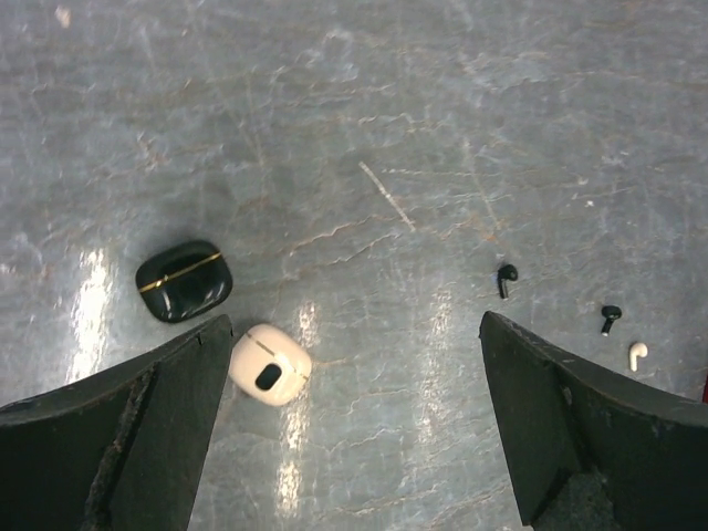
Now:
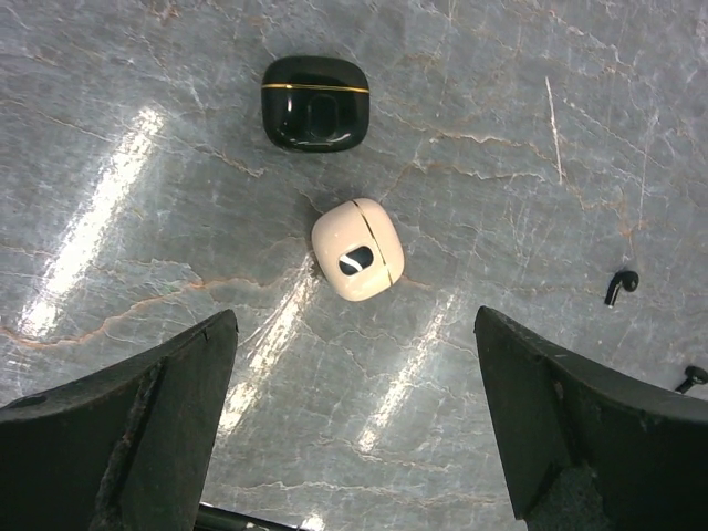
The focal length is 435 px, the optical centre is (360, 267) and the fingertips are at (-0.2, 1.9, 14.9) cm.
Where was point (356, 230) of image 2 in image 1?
[258, 356]
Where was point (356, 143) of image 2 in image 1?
[229, 291]
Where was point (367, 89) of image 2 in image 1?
[218, 251]
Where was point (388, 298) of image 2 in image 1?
[315, 384]
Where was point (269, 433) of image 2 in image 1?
out of view
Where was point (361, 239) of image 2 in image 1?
[264, 360]
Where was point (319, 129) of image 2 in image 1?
[193, 301]
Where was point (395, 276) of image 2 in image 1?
[307, 371]
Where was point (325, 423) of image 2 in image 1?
[312, 502]
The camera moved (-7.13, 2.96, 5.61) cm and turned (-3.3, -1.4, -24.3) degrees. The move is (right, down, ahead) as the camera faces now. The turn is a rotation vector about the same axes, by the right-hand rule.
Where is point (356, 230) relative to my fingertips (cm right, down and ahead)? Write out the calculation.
In image 1: (258, 356)
Lens distortion: small
With the camera's turn undone = (258, 356) rotated by (3.3, 1.4, 24.3) degrees = (248, 284)
Shift in x = 248 - 356 = -108 px
Pixels from centre = 248 - 360 = -112 px
Depth = (focal length · move right - pixels from centre · move ahead) / shift = (435 · (-7.13) - (-112) · 5.61) / (-108) = (-3101.55 - (-628.32)) / (-108) = -2473.23 / (-108) = 22.9 cm
Right of the camera = (x - centre x) · depth / focal length = (356 - 360) · 22.9 / 435 = -0.2 cm
Down from the camera = (y - centre y) · depth / focal length = (230 - 267) · 22.9 / 435 = -1.9 cm
From the fingertips = (right, down, depth) - fingertips = (-0.2, -1.9, 22.9) - (-0.2, 1.9, 14.9) = (0.0, -3.8, 8.0) cm
If I closed now, would that point be between the fingertips? no
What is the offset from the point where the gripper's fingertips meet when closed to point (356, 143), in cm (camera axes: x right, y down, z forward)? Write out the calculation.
In image 1: (229, 291)
Lens distortion: small
With the camera's turn undone = (229, 291) rotated by (3.3, 1.4, 24.3) degrees = (247, 213)
Shift in x = 247 - 356 = -109 px
Pixels from centre = 247 - 360 = -113 px
Depth = (focal length · move right - pixels from centre · move ahead) / shift = (435 · (-7.13) - (-113) · 5.61) / (-109) = (-3101.55 - (-633.93)) / (-109) = -2467.62 / (-109) = 22.6 cm
Right of the camera = (x - centre x) · depth / focal length = (356 - 360) · 22.6 / 435 = -0.2 cm
Down from the camera = (y - centre y) · depth / focal length = (143 - 267) · 22.6 / 435 = -6.4 cm
From the fingertips = (right, down, depth) - fingertips = (-0.2, -6.4, 22.6) - (-0.2, 1.9, 14.9) = (0.0, -8.3, 7.7) cm
If I closed now, would that point be between the fingertips? no
